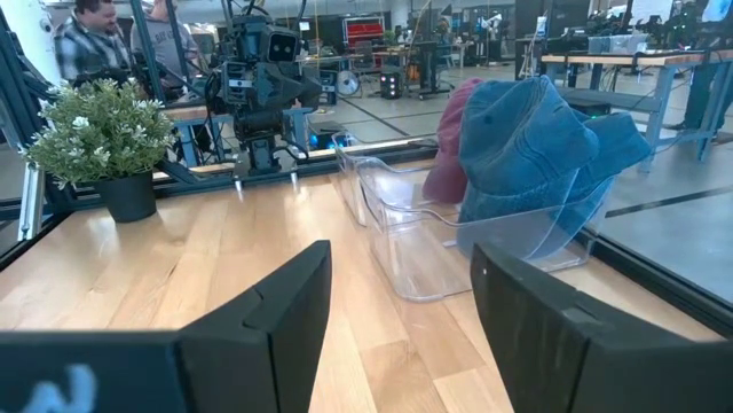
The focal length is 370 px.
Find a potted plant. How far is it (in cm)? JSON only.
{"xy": [103, 143], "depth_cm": 52.1}
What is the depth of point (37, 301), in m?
0.418
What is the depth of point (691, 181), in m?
2.657
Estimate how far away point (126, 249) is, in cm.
52.1
